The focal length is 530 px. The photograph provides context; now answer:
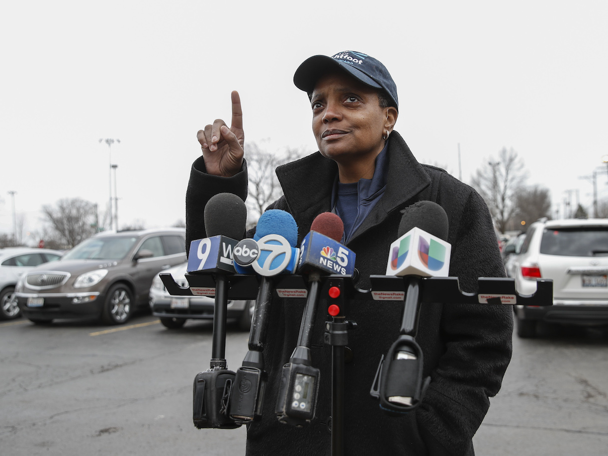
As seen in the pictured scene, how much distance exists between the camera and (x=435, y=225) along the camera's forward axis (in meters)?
1.30

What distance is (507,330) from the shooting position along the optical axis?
1.64 meters

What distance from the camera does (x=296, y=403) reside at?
113 cm

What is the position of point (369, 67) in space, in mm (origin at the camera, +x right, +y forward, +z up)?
(214, 1739, 525)

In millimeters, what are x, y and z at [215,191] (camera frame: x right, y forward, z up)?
(-295, 1801, 123)

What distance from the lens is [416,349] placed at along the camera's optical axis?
1122 mm

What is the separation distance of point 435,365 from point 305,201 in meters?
0.71

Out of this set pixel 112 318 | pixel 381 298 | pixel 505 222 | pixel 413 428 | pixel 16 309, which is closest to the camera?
pixel 381 298

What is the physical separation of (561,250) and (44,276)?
878 centimetres

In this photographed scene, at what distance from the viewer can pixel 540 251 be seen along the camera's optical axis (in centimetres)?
734

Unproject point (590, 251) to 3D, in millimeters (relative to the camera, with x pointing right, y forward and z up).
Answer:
(3866, 7076, -312)

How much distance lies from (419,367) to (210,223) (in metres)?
0.69

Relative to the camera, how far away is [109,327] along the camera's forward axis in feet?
32.2

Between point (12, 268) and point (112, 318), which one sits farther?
point (12, 268)

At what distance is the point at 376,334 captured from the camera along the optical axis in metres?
1.64

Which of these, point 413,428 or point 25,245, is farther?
point 25,245

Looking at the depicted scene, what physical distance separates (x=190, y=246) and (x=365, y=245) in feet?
1.79

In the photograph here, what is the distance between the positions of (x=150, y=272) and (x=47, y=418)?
622 centimetres

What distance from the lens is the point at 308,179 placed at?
77.2 inches

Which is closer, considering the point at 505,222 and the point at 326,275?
the point at 326,275

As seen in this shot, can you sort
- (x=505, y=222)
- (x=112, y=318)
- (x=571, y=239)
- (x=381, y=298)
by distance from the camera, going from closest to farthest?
(x=381, y=298) < (x=571, y=239) < (x=112, y=318) < (x=505, y=222)

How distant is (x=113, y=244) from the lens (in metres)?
11.1

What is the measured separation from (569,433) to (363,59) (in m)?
3.63
